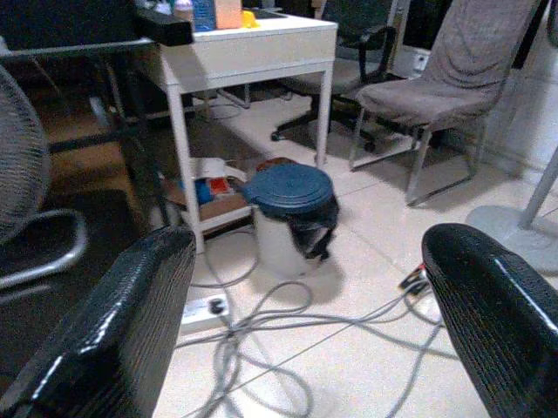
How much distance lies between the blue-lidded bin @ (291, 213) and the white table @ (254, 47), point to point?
47.5 cm
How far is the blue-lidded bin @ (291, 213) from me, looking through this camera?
98.1 cm
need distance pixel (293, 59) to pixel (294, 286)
70.8 cm
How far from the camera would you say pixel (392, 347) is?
97.4 cm
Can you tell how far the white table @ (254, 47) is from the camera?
97.9 cm
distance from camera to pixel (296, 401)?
86.0 cm
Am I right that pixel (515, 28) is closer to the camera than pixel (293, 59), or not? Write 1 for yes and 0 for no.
0
